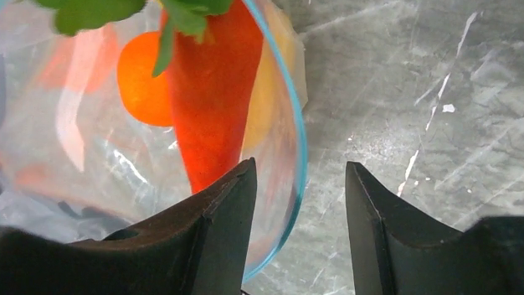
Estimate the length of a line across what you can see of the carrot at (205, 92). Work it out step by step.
True size ≈ 3.7 cm
Opposite edges: (168, 84), (248, 101)
Apparent size = sqrt((248 - 168)^2 + (101 - 84)^2) = 82 px
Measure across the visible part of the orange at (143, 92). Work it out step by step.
True size ≈ 6.7 cm
Opposite edges: (135, 37), (149, 124)
Apparent size = sqrt((149 - 135)^2 + (124 - 37)^2) = 88 px
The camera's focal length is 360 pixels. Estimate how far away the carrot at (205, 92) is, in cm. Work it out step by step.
Distance = focal length * true size / apparent size = 360 * 3.7 / 82 = 16.2 cm
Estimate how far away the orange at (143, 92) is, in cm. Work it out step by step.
Distance = focal length * true size / apparent size = 360 * 6.7 / 88 = 27.4 cm
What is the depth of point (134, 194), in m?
0.407
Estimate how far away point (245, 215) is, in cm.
12.2
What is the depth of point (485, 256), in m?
0.033
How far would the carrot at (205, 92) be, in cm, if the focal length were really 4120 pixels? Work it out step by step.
Distance = focal length * true size / apparent size = 4120 * 3.7 / 82 = 185.9 cm
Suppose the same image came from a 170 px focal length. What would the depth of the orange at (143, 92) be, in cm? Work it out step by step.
Distance = focal length * true size / apparent size = 170 * 6.7 / 88 = 12.9 cm
